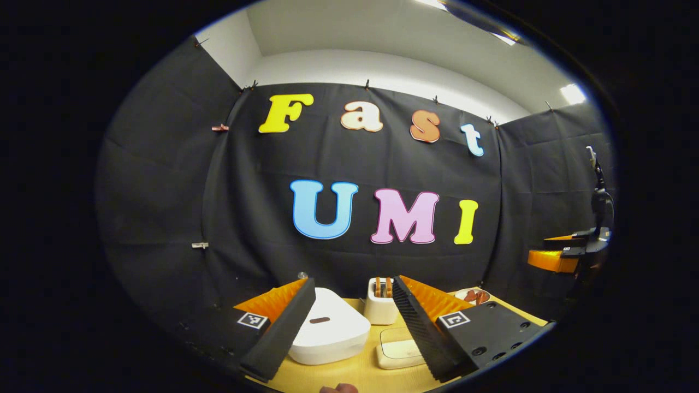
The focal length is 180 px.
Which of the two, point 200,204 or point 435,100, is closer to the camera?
point 200,204

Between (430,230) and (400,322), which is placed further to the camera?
(430,230)

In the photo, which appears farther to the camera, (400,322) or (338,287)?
(338,287)

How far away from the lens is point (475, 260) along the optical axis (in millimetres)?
827

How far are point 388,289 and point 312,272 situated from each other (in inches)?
16.70

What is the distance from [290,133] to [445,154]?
900 mm

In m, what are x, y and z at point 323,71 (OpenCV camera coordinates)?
(-0.203, -1.090, 0.961)

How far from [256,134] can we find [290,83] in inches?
20.19

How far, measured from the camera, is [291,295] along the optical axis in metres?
0.11

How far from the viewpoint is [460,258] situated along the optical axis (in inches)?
32.48

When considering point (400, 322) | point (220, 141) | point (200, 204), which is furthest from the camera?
point (220, 141)

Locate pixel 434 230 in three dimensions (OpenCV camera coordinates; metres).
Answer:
(0.450, 0.181, 0.839)

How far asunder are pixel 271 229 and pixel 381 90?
3.786 feet

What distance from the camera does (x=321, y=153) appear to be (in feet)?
2.86

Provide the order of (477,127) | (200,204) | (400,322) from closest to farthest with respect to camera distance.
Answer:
(400,322), (200,204), (477,127)

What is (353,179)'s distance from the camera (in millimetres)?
860

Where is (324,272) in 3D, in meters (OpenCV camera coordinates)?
(-0.132, 0.413, 0.806)

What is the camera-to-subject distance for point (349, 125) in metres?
0.89

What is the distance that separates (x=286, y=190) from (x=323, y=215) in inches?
9.39

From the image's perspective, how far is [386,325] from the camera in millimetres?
497

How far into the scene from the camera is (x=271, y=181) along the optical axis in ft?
2.75

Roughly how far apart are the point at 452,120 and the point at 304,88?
1.01 metres

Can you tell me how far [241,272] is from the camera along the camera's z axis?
763 millimetres
